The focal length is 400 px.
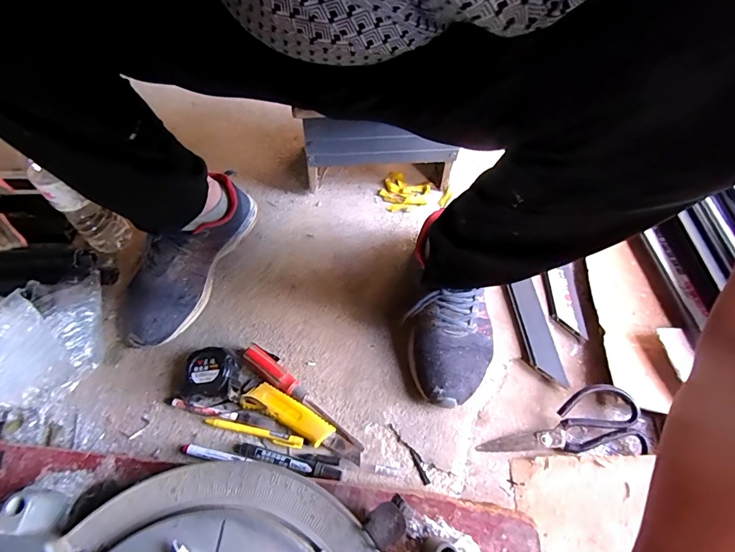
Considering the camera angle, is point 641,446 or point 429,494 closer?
point 429,494

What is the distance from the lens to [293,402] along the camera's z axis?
52.0cm

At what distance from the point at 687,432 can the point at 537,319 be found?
14.12 inches

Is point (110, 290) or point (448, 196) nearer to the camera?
point (110, 290)

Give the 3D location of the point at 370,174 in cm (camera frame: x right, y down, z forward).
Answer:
(0.6, -19.1, 76.1)

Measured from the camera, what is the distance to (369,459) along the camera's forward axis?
49.8 cm

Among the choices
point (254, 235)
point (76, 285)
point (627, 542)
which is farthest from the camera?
point (254, 235)

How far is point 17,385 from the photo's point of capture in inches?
18.50

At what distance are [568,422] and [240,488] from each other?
0.396 meters

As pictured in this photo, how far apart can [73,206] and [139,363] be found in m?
0.233

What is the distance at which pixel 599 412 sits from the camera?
53.2 centimetres

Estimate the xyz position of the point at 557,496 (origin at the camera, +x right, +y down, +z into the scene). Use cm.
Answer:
(22.3, 25.8, 47.4)

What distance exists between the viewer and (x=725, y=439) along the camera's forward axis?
232 millimetres

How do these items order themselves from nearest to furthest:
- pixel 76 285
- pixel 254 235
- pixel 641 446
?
pixel 641 446 → pixel 76 285 → pixel 254 235

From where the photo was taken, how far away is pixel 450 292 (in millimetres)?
520

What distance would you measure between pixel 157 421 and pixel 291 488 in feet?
0.740

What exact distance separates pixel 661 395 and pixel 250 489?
20.02 inches

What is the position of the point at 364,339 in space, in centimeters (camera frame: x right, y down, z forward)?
(-0.5, 9.2, 58.6)

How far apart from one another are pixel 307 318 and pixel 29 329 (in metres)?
0.332

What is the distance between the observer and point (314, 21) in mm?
303

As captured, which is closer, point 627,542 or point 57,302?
point 627,542

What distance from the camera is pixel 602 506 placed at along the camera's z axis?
460 millimetres

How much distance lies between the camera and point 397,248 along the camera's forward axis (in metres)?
0.672
